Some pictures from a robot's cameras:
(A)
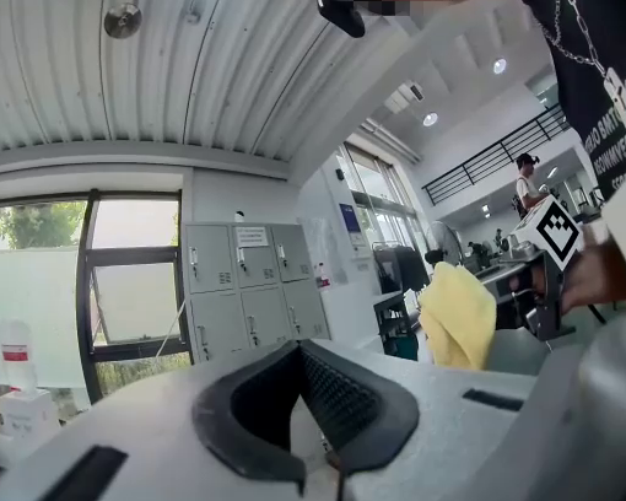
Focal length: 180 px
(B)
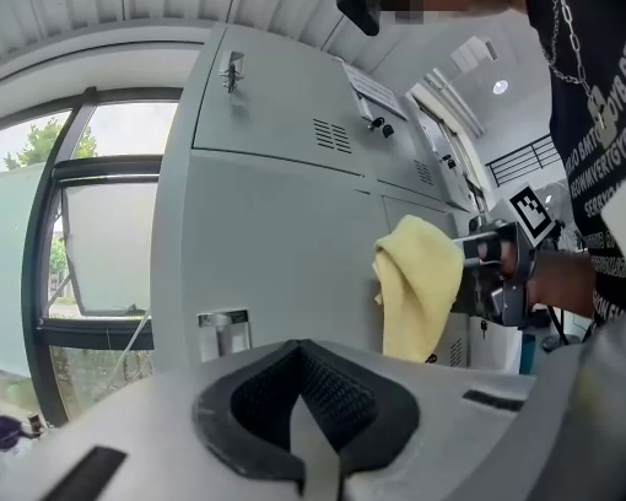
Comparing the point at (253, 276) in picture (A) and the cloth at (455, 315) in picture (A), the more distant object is the point at (253, 276) in picture (A).
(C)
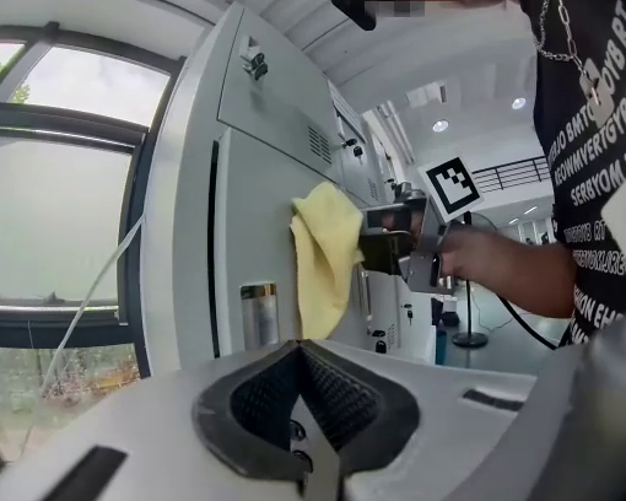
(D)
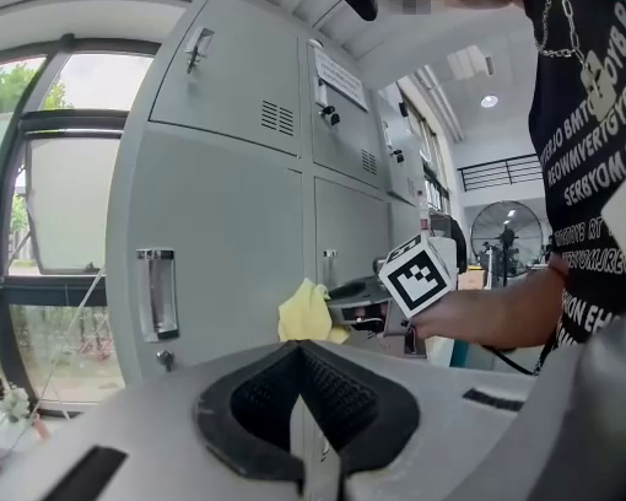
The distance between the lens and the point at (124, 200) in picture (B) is 2 ft.
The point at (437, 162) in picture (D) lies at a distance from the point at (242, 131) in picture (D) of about 20 ft.
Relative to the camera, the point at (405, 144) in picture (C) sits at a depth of 18 ft.
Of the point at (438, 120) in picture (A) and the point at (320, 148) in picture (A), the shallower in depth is the point at (320, 148) in picture (A).
